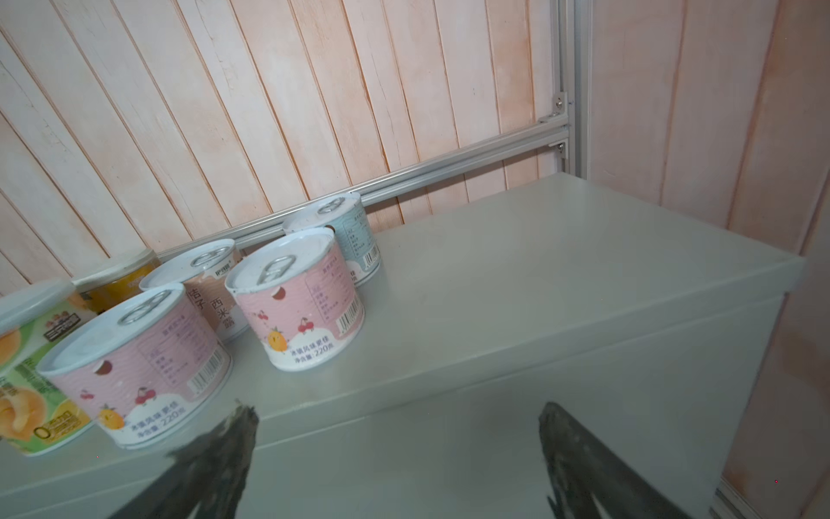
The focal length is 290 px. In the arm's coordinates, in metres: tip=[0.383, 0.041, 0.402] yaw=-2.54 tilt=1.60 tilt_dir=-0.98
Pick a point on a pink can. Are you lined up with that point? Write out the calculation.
Pink can: pixel (289, 285)
Going straight down, the gripper lands at: (423, 491)
Offset right in the image ≈ -0.055 m
Offset up in the image ≈ 0.079 m
Image right, in the arm's axes = (cos(yaw), sin(yaw)) = (cos(-2.54), sin(-2.54)) = (-0.824, -0.566)
Image up, in the arm's axes = (-sin(yaw), cos(yaw)) = (0.566, -0.824)
Move = offset right * image right + offset up * image up = -0.055 * (-0.824, -0.566) + 0.079 * (0.566, -0.824) = (0.090, -0.034) m
Target = tip + move = (0.383, 0.041) + (0.090, -0.034) = (0.473, 0.007) m
Distance to move = sqrt(0.090^2 + (-0.034)^2) = 0.096 m
Lined up (within 0.02 m)? 0.096 >= 0.02, so no
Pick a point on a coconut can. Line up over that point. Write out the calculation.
Coconut can: pixel (338, 213)
Going straight down, the gripper lands at: (423, 491)
Offset right in the image ≈ -0.037 m
Offset up in the image ≈ 0.165 m
Image right, in the arm's axes = (cos(yaw), sin(yaw)) = (cos(-2.54), sin(-2.54)) = (-0.824, -0.566)
Image up, in the arm's axes = (-sin(yaw), cos(yaw)) = (0.566, -0.824)
Move = offset right * image right + offset up * image up = -0.037 * (-0.824, -0.566) + 0.165 * (0.566, -0.824) = (0.124, -0.115) m
Target = tip + move = (0.383, 0.041) + (0.124, -0.115) = (0.507, -0.074) m
Distance to move = sqrt(0.124^2 + (-0.115)^2) = 0.169 m
Lined up before moving (within 0.02 m)? 0.169 >= 0.02, so no
